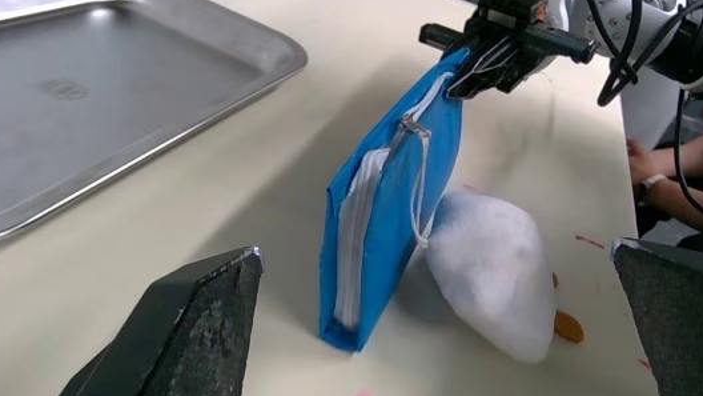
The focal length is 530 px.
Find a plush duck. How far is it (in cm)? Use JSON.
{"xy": [491, 270], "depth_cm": 22.7}
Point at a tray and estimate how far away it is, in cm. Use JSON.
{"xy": [97, 88], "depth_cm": 33.2}
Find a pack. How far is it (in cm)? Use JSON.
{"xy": [392, 208], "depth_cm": 21.1}
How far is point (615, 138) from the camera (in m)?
0.497
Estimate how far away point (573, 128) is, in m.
0.487
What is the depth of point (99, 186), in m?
0.247
